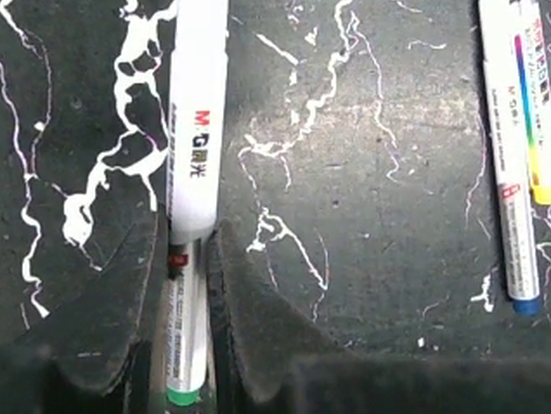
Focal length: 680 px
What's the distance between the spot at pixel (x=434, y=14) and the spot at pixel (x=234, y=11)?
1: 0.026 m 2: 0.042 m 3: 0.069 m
3

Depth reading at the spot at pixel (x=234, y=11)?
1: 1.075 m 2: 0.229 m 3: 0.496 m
2

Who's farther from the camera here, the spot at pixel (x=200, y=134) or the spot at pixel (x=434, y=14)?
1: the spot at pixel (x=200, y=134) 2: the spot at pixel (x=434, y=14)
2

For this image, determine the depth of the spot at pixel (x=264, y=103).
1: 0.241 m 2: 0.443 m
1

